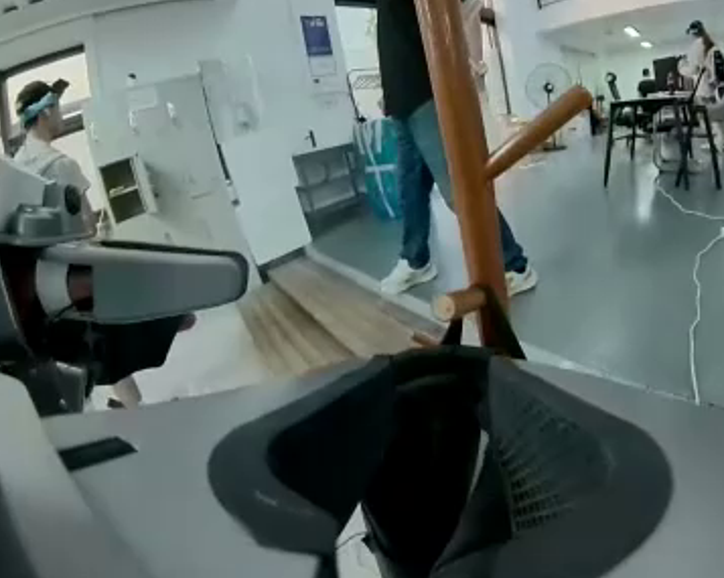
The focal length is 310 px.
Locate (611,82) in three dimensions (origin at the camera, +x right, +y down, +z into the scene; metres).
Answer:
(3.400, -2.750, 2.660)

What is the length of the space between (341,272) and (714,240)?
225.1 centimetres

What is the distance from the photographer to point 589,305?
1.01m

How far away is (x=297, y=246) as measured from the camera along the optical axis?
8.800 ft

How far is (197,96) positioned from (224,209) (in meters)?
0.88

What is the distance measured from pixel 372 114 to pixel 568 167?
2386 mm

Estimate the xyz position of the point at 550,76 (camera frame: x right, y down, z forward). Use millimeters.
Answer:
(2852, -3236, 3358)

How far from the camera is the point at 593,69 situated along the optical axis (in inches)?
138.45

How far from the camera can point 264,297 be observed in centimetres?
243.9

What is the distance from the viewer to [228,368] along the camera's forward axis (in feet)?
5.78

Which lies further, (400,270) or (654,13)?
(654,13)

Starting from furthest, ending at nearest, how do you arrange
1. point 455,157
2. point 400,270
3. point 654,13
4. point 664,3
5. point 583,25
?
point 583,25
point 654,13
point 664,3
point 400,270
point 455,157

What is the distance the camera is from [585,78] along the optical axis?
3.71m

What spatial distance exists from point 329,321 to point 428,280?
576 millimetres

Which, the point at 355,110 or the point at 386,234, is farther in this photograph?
the point at 355,110

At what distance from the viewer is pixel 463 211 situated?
216 millimetres

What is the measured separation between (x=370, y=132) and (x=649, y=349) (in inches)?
94.58

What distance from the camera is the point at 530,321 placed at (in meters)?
1.09

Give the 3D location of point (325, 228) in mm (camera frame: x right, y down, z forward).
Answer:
(-375, -596, 3076)

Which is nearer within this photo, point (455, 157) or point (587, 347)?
point (455, 157)

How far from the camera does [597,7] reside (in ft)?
8.91

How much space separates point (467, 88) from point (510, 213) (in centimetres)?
221.0

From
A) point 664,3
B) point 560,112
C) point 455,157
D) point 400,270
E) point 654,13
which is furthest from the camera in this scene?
point 654,13
